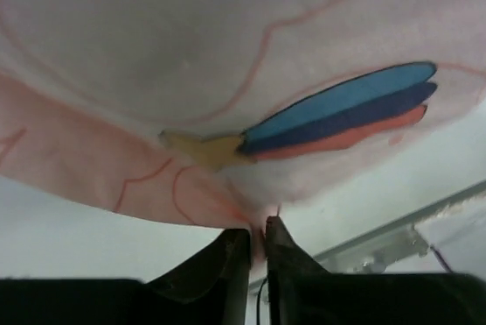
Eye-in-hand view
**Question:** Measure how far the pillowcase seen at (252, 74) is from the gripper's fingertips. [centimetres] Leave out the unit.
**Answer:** 6

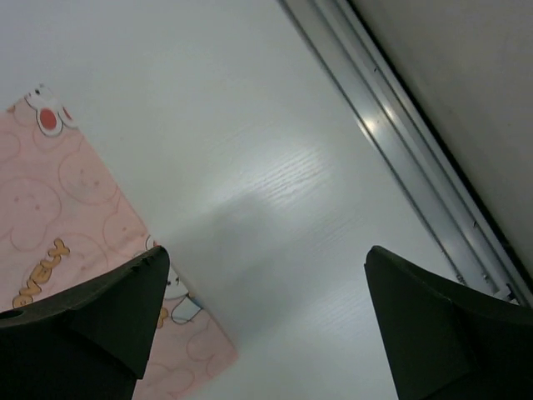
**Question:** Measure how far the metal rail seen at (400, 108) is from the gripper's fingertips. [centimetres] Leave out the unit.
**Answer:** 29

